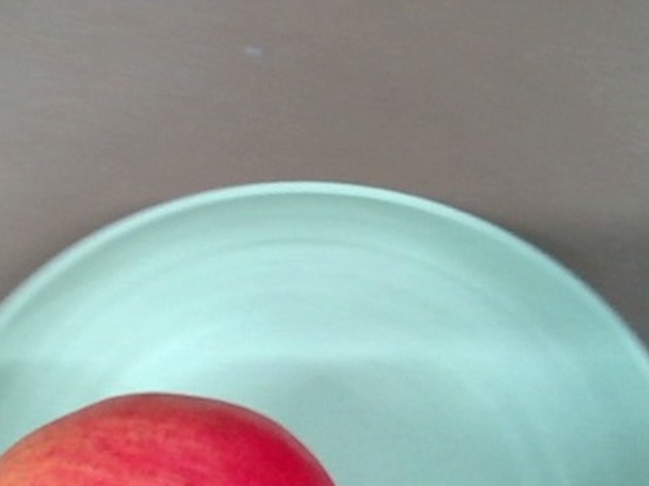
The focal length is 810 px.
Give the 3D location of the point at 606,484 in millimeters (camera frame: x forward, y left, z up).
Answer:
(235, -80, -69)

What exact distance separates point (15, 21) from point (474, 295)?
0.492 feet

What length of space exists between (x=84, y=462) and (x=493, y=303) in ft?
0.443

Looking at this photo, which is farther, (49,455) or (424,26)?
(424,26)

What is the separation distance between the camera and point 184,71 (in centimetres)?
23.2

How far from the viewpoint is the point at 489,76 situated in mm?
237

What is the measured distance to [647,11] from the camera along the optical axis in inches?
9.42

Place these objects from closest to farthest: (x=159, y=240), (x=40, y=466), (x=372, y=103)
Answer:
(x=40, y=466) < (x=159, y=240) < (x=372, y=103)

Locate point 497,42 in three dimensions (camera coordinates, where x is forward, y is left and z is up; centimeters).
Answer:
(23.7, -4.6, 5.4)

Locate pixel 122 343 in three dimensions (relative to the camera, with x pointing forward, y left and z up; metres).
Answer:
(0.222, 0.057, -0.028)

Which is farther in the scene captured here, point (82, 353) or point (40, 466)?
point (82, 353)

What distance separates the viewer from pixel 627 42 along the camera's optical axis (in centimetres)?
23.9

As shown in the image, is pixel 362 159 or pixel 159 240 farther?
pixel 362 159

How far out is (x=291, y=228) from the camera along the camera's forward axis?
22.0 cm

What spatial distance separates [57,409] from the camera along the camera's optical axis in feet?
0.727

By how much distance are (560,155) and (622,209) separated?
23 millimetres

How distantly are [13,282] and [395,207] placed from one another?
4.43 inches

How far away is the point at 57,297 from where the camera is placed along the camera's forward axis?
0.211 m

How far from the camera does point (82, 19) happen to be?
9.05 inches

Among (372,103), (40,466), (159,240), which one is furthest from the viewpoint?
(372,103)

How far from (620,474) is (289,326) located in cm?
10.3

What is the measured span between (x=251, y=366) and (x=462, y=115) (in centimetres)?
9.1

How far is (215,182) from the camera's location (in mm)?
234
